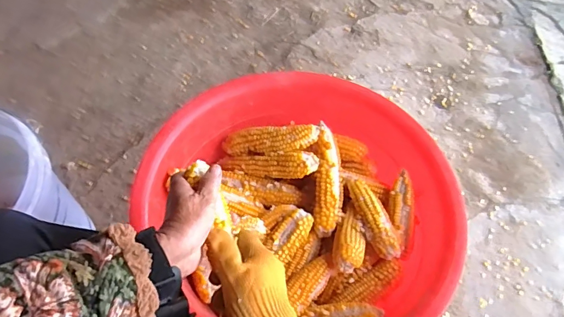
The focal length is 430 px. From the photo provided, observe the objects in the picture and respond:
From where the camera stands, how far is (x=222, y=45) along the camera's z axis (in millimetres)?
1339

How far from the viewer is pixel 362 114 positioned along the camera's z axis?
0.714 metres

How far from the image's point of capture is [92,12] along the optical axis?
1.418m

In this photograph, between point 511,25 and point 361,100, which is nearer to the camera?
point 361,100

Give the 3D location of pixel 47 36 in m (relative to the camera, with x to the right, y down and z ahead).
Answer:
(-0.737, -0.384, 1.348)

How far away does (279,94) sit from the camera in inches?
27.95

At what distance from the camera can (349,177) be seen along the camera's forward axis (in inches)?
26.74

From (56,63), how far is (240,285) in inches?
46.07

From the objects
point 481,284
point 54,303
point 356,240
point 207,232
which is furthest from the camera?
point 481,284

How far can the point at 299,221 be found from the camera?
630 millimetres

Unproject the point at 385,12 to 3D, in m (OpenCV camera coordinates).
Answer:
(0.350, -0.493, 1.444)

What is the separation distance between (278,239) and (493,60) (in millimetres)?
1078

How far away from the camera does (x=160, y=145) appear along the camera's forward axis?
62.6cm

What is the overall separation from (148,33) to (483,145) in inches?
41.85

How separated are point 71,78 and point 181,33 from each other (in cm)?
35.8

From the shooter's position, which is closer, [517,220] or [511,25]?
[517,220]

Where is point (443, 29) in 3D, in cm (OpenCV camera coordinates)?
(53.0, -42.5, 140.5)

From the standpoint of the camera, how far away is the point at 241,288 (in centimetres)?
40.8

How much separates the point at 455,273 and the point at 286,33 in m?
1.008

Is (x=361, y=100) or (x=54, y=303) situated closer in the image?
(x=54, y=303)

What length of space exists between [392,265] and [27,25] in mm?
1370

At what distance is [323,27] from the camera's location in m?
1.377

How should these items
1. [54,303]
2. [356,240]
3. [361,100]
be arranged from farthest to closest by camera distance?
[361,100], [356,240], [54,303]
